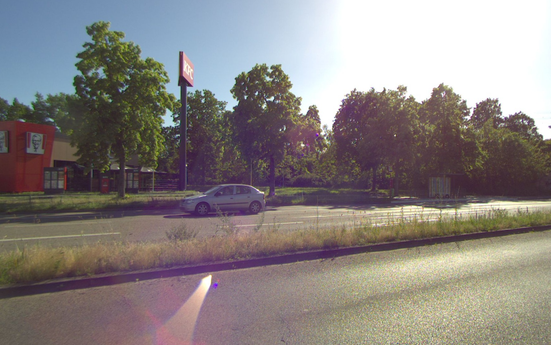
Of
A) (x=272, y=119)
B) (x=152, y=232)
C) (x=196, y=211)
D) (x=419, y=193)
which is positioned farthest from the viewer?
(x=419, y=193)

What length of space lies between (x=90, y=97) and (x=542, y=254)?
2394 cm

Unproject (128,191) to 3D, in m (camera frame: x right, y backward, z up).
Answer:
(-12.22, -27.93, -1.55)

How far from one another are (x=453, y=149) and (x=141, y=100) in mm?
33352

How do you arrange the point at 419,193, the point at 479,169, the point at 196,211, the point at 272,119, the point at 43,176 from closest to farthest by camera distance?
the point at 196,211, the point at 272,119, the point at 43,176, the point at 419,193, the point at 479,169

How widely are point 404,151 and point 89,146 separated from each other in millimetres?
27926

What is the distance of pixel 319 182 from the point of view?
53678 millimetres

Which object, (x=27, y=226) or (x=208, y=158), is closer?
(x=27, y=226)

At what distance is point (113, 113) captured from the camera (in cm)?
2064

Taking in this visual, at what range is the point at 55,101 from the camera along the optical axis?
60409mm

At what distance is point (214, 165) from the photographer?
6219 cm

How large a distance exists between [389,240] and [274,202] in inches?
387

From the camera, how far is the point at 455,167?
42126 millimetres

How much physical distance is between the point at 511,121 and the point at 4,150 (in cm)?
8299

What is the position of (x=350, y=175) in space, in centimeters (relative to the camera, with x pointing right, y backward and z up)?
(1271, -5512, -53)

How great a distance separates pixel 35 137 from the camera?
99.5 ft

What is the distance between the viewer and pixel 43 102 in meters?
60.2

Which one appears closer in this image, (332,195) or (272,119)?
(272,119)

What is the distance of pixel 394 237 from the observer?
7487mm

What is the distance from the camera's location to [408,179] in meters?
52.2

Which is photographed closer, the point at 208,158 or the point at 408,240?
the point at 408,240

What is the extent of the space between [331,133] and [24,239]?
142 ft

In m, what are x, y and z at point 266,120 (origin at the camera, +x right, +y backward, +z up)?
(-0.72, -26.40, 4.02)
